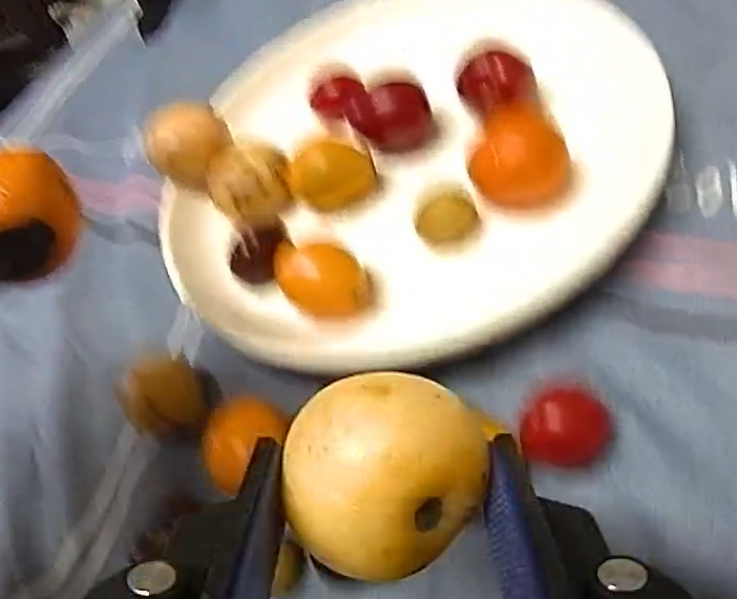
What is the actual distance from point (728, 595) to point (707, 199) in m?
0.16

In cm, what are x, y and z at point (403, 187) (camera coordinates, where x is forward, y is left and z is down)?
(31.1, -1.7, -5.5)

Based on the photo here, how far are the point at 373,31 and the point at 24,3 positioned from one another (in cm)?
144.2

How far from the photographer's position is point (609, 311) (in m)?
0.24

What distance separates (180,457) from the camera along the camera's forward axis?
27.5cm

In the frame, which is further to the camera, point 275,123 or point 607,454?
point 275,123

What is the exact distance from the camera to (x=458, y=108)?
0.33 m

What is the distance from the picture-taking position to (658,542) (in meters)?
0.18

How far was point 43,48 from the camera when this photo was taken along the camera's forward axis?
1436 millimetres

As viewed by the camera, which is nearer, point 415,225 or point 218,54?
point 415,225

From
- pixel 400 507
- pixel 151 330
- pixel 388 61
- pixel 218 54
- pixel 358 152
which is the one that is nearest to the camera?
pixel 400 507

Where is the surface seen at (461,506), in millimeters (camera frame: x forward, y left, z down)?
(103, -15, 35)

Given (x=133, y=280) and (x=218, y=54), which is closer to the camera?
(x=133, y=280)

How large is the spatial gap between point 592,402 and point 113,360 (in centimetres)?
24.2

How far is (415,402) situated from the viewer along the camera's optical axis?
0.350 ft

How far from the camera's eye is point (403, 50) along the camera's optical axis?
366 millimetres

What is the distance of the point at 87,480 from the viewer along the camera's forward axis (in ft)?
0.93

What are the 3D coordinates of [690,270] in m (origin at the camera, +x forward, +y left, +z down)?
(0.233, -0.127, -0.011)

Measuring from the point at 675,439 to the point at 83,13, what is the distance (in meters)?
1.49

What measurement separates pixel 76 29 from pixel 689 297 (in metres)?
1.44

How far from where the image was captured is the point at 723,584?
166 millimetres

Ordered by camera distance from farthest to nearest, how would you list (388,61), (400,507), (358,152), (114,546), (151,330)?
1. (388,61)
2. (151,330)
3. (358,152)
4. (114,546)
5. (400,507)

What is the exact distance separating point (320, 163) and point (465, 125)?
8.0cm
